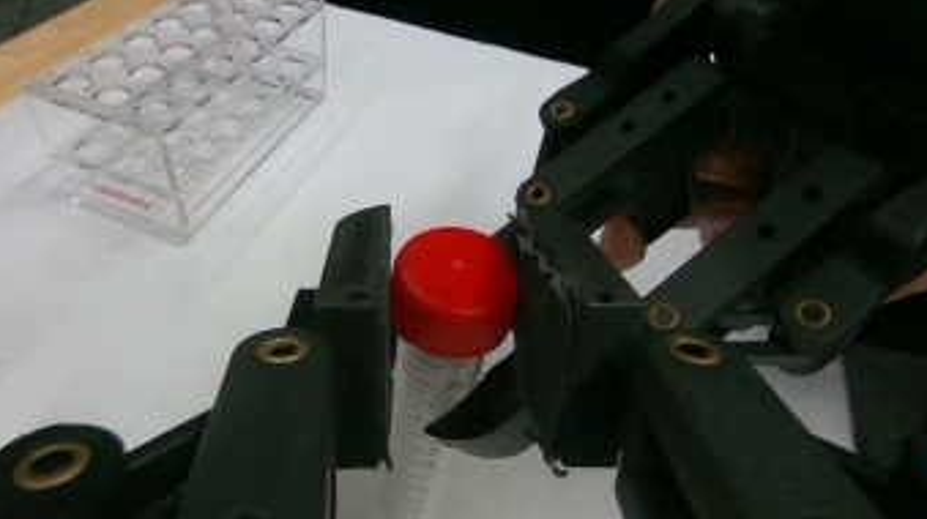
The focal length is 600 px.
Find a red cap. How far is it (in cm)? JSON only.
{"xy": [455, 282], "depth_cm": 10.2}
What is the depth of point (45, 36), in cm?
48.3
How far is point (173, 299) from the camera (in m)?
0.285
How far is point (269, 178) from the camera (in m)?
0.348
